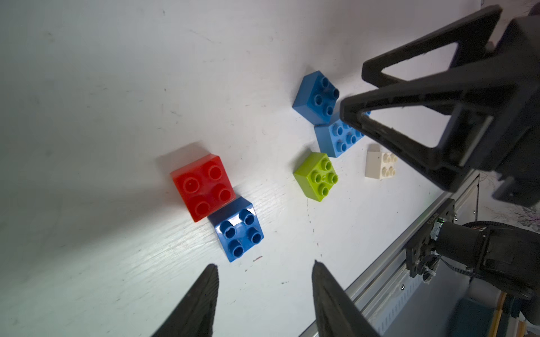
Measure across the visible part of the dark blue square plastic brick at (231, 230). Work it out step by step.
Real size ≈ 2.9 cm
Edges: (218, 238), (257, 218)
Size in pixels = sqrt((257 - 218)^2 + (238 - 218)^2) = 44 px
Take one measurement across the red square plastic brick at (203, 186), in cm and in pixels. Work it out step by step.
Real size ≈ 3.0 cm
Edges: (182, 198), (226, 175)
Size in pixels = sqrt((226 - 182)^2 + (198 - 175)^2) = 50 px
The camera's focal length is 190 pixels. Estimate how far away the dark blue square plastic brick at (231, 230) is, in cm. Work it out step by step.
Depth = focal length * real size / size in pixels = 190 * 2.9 / 44 = 12.5 cm
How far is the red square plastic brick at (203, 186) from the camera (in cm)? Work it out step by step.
Depth = focal length * real size / size in pixels = 190 * 3.0 / 50 = 11.4 cm
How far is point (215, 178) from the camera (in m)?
0.121
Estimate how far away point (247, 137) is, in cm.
15.2
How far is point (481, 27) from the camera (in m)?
0.124
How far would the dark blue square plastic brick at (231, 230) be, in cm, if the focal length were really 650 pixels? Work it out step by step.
Depth = focal length * real size / size in pixels = 650 * 2.9 / 44 = 42.8 cm
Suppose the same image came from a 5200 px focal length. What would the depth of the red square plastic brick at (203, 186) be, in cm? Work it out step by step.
Depth = focal length * real size / size in pixels = 5200 * 3.0 / 50 = 312.0 cm
